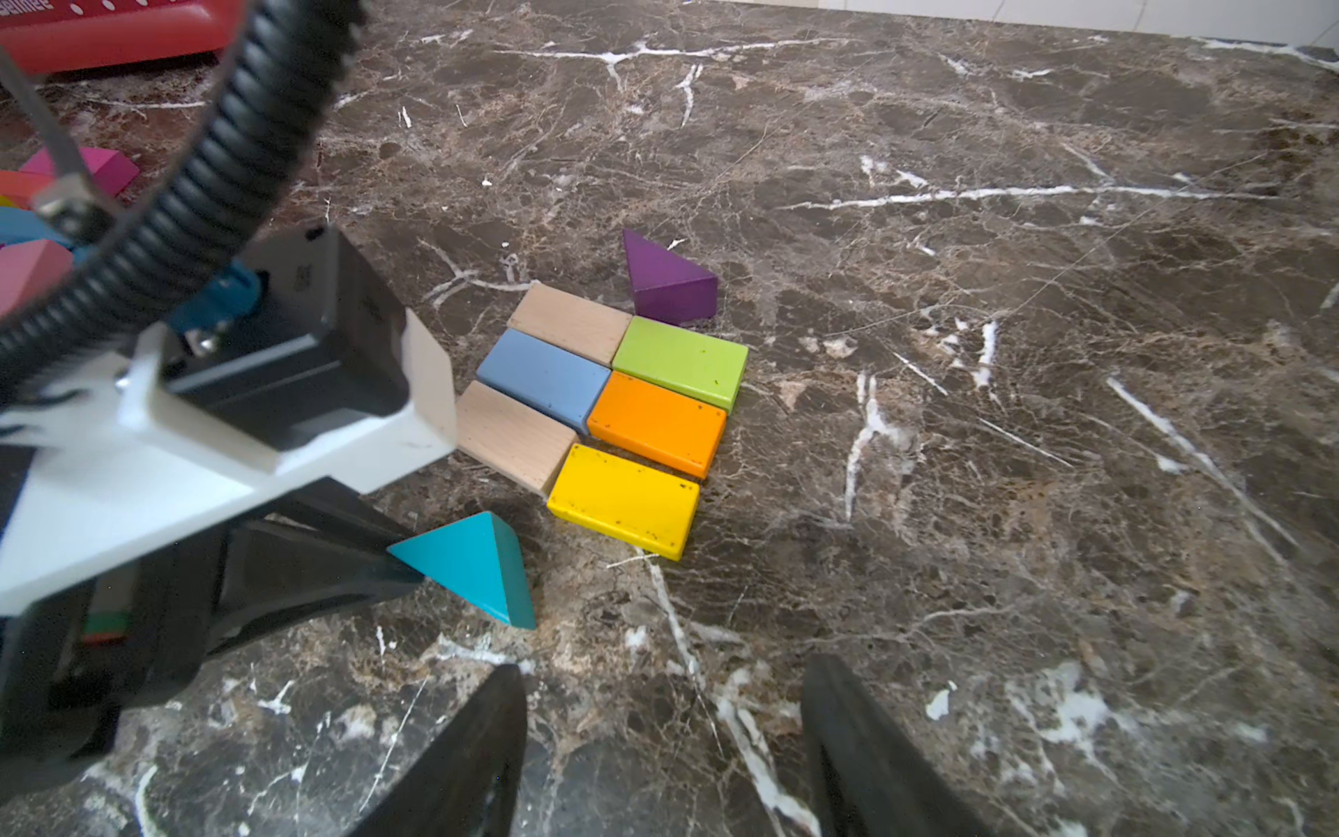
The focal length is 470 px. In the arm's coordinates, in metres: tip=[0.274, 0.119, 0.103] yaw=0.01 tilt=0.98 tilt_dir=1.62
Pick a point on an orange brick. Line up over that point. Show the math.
Orange brick: pixel (648, 420)
Where the gripper would land: (681, 690)
Offset right in the picture ≈ -0.014 m
Offset up in the picture ≈ 0.099 m
Picture right, in the arm's axes = (cos(yaw), sin(yaw)) = (cos(0.01), sin(0.01)) = (1.000, 0.010)
Picture up, in the arm's axes = (-sin(yaw), cos(yaw)) = (-0.010, 1.000)
Move = offset right · picture right + offset up · picture up = -0.014 · (1.000, 0.010) + 0.099 · (-0.010, 1.000) = (-0.015, 0.099) m
New position = tip + move = (0.274, 0.119) + (-0.015, 0.099) = (0.259, 0.218) m
Distance to move = √((-0.015)² + 0.099²) = 0.100 m
Lined up to begin with (within 0.02 m)? 0.100 ≥ 0.02, so no
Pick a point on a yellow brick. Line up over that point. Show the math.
Yellow brick: pixel (621, 498)
Where the gripper would land: (681, 690)
Offset right in the picture ≈ -0.024 m
Offset up in the picture ≈ 0.065 m
Picture right, in the arm's axes = (cos(yaw), sin(yaw)) = (cos(0.01), sin(0.01)) = (1.000, 0.010)
Picture up, in the arm's axes = (-sin(yaw), cos(yaw)) = (-0.010, 1.000)
Move = offset right · picture right + offset up · picture up = -0.024 · (1.000, 0.010) + 0.065 · (-0.010, 1.000) = (-0.025, 0.065) m
New position = tip + move = (0.274, 0.119) + (-0.025, 0.065) = (0.249, 0.184) m
Distance to move = √((-0.025)² + 0.065²) = 0.070 m
Lined up to begin with (within 0.02 m)? 0.070 ≥ 0.02, so no
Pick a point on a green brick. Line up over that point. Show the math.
Green brick: pixel (694, 364)
Where the gripper would land: (681, 690)
Offset right in the picture ≈ 0.007 m
Offset up in the picture ≈ 0.126 m
Picture right, in the arm's axes = (cos(yaw), sin(yaw)) = (cos(0.01), sin(0.01)) = (1.000, 0.010)
Picture up, in the arm's axes = (-sin(yaw), cos(yaw)) = (-0.010, 1.000)
Move = offset right · picture right + offset up · picture up = 0.007 · (1.000, 0.010) + 0.126 · (-0.010, 1.000) = (0.006, 0.126) m
New position = tip + move = (0.274, 0.119) + (0.006, 0.126) = (0.280, 0.245) m
Distance to move = √(0.006² + 0.126²) = 0.126 m
Lined up to begin with (within 0.02 m)? 0.126 ≥ 0.02, so no
